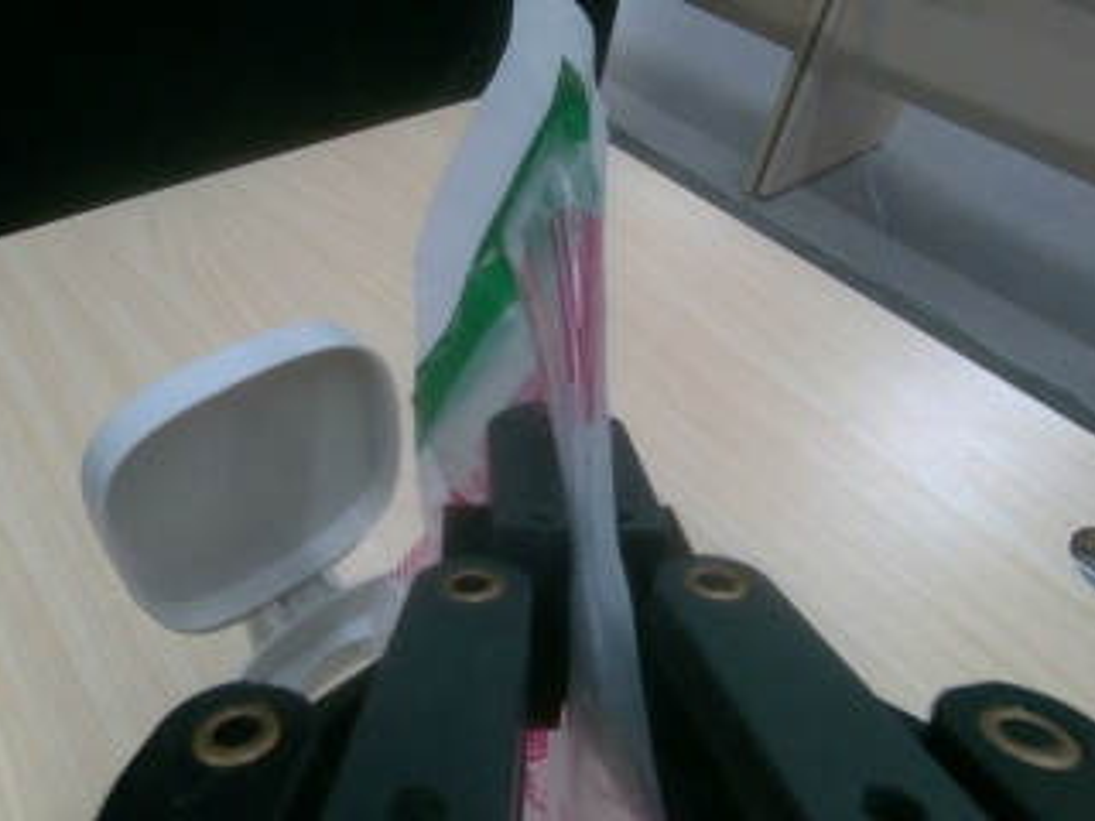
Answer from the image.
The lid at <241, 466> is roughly 7.2 cm across.
